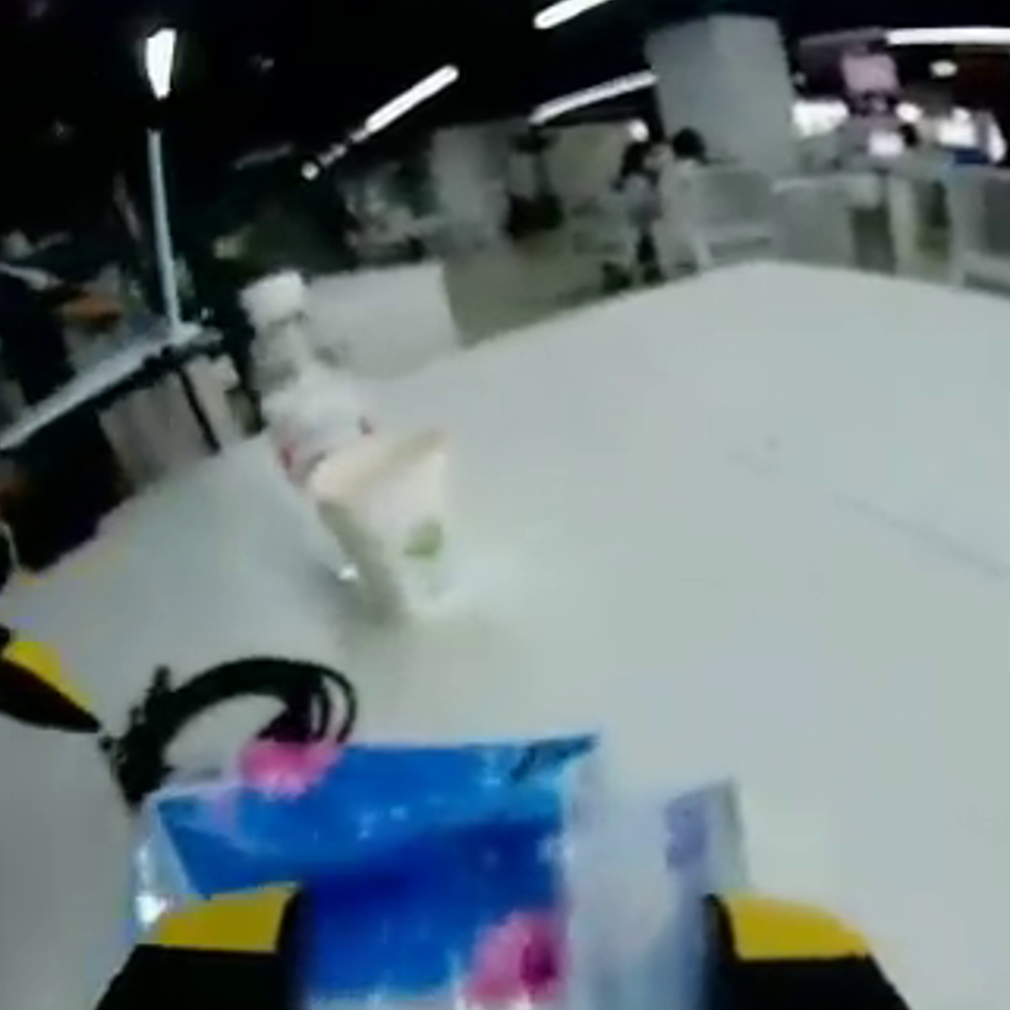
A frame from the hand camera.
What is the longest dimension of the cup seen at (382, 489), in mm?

91 millimetres

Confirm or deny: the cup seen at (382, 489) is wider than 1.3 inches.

Yes

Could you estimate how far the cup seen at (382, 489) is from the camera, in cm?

28.4 centimetres

